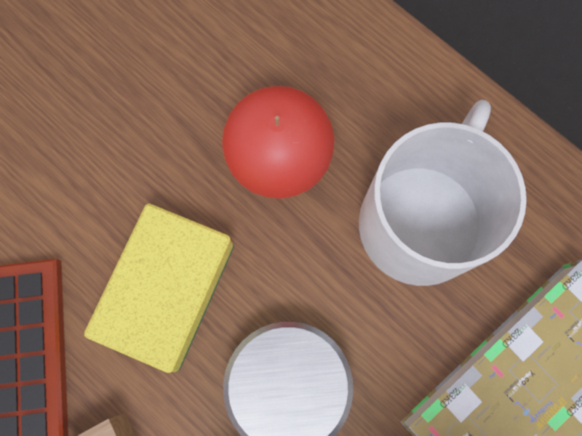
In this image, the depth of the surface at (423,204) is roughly 0.453 m.
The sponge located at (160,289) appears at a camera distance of 0.410 m.
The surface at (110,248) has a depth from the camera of 0.450 m.
